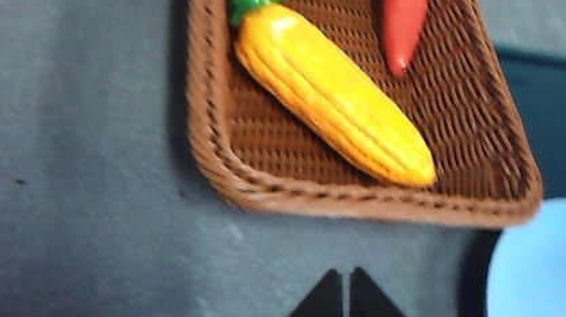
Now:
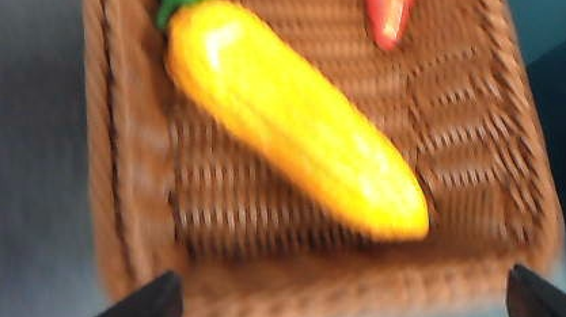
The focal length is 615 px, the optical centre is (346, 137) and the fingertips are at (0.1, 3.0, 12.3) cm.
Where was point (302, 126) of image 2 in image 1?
[339, 90]
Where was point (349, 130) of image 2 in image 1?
[375, 100]
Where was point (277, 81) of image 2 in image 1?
[323, 57]
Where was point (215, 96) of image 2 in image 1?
[274, 65]
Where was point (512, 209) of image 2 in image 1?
[500, 174]
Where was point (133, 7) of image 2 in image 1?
[220, 7]
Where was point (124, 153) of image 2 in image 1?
[216, 80]
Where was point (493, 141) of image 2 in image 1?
[483, 129]
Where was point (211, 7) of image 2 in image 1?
[276, 6]
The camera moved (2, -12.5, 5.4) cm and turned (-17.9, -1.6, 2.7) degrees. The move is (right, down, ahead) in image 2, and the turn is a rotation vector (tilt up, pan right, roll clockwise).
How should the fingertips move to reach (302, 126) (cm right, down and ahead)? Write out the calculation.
In image 1: (339, 90)
Lens distortion: small
With the camera's turn undone = (339, 90) rotated by (17.9, 1.6, -2.7) degrees = (349, -115)
Shift in y = -115 - 126 = -241 px
Pixels from centre = -115 - 137 = -252 px
Depth = (focal length · move down - pixels from centre · move ahead) / shift = (615 · (-12.5) - (-252) · 5.4) / (-241) = (-7687.5 - (-1360.8)) / (-241) = -6326.7 / (-241) = 26.3 cm
Right of the camera = (x - centre x) · depth / focal length = (302 - 346) · 26.3 / 615 = -1.9 cm
Down from the camera = (y - centre y) · depth / focal length = (126 - 137) · 26.3 / 615 = -0.5 cm
Offset = (right, down, depth) - fingertips = (-1.9, -0.5, 26.3) - (0.1, 3.0, 12.3) = (-2.0, -3.5, 14.0) cm
Would closing now pinch that exact spot? no
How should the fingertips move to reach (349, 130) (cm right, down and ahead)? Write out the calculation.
In image 1: (375, 100)
Lens distortion: small
With the camera's turn undone = (375, 100) rotated by (17.9, 1.6, -2.7) degrees = (388, -105)
Shift in y = -105 - 130 = -235 px
Pixels from centre = -105 - 137 = -242 px
Depth = (focal length · move down - pixels from centre · move ahead) / shift = (615 · (-12.5) - (-242) · 5.4) / (-235) = (-7687.5 - (-1306.8)) / (-235) = -6380.7 / (-235) = 27.2 cm
Right of the camera = (x - centre x) · depth / focal length = (349 - 346) · 27.2 / 615 = 0.1 cm
Down from the camera = (y - centre y) · depth / focal length = (130 - 137) · 27.2 / 615 = -0.3 cm
Offset = (right, down, depth) - fingertips = (0.1, -0.3, 27.2) - (0.1, 3.0, 12.3) = (0.0, -3.3, 14.9) cm
Would closing now pinch that exact spot? no
